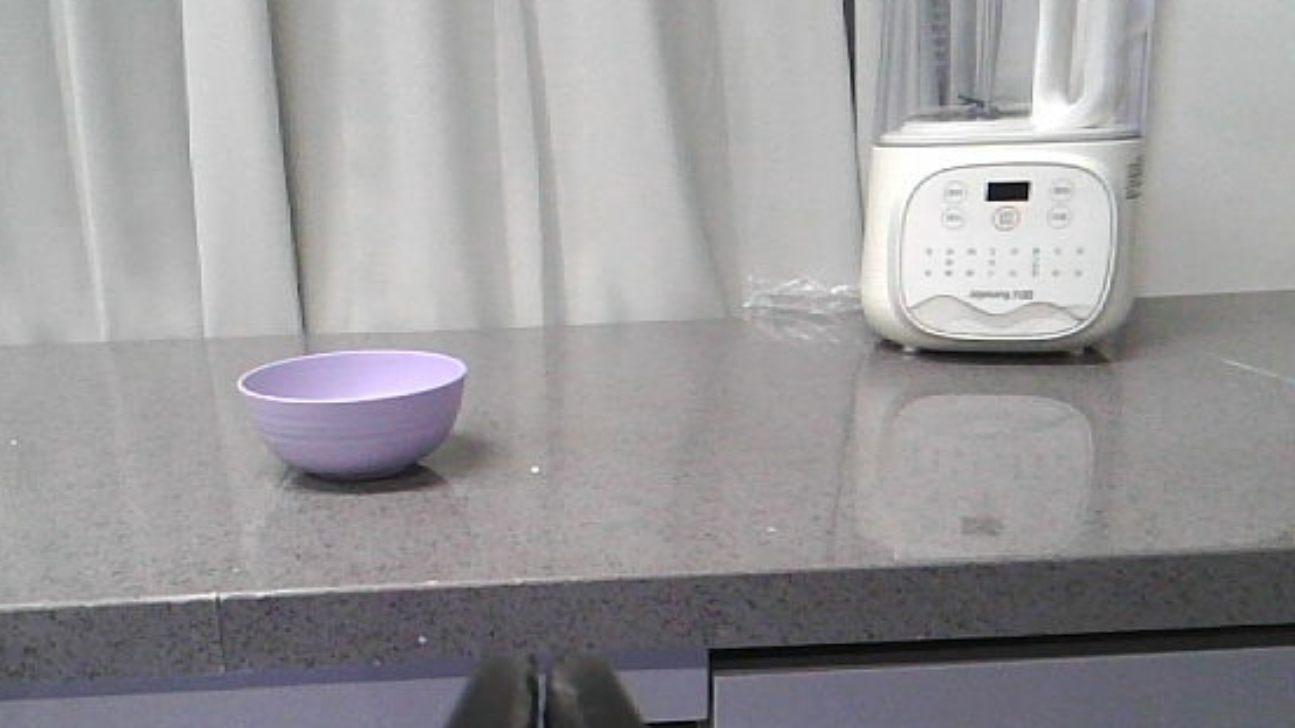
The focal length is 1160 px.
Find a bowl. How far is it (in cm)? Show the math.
Position in the image: (350, 417)
Edge pixels: (251, 414), (455, 414)
Size in the image = 455 - 251 = 204 px
Physical size ≈ 11.2 cm
Distance from the camera = focal length · physical size / size in the image = 1160 · 11.2 / 204 = 63.7 cm
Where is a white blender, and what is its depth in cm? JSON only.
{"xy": [1005, 172], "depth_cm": 85.0}
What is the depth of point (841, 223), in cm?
112.7
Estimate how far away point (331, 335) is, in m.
1.119
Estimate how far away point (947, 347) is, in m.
0.908
